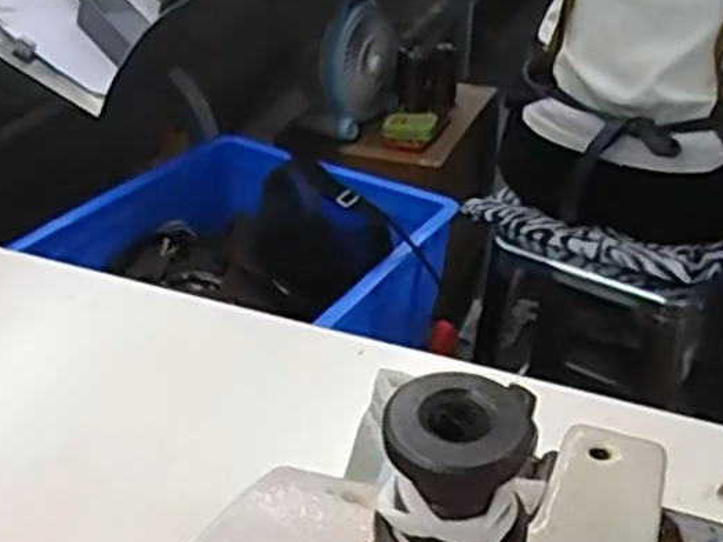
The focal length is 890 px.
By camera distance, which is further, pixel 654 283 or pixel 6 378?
pixel 654 283

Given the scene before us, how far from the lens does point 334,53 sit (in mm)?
1538

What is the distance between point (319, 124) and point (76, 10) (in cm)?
57.3

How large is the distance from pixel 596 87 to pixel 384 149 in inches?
22.85

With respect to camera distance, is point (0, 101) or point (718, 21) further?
point (0, 101)

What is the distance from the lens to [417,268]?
1056 mm

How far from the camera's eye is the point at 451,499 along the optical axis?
109mm

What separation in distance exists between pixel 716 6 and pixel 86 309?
0.817m

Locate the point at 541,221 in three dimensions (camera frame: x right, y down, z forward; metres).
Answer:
(0.252, -0.070, 1.239)

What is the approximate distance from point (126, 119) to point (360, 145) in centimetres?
43.9

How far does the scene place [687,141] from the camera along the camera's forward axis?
1.083 m

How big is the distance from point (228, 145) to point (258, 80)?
726mm

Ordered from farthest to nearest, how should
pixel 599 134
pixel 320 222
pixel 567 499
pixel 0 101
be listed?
pixel 0 101
pixel 599 134
pixel 320 222
pixel 567 499

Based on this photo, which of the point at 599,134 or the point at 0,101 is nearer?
the point at 599,134

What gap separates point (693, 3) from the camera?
1032mm

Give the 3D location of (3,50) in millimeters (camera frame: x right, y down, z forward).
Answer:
(-432, -266, 1067)

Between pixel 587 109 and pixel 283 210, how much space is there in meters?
0.432

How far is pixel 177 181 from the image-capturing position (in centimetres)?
120.4

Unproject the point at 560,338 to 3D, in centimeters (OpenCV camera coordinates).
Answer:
(36.7, 12.4, 163.0)

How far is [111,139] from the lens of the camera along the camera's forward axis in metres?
1.383

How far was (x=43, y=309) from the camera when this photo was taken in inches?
22.38

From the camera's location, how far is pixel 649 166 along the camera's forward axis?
1107mm

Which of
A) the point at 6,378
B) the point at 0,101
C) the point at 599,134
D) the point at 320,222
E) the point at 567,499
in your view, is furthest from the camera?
the point at 0,101
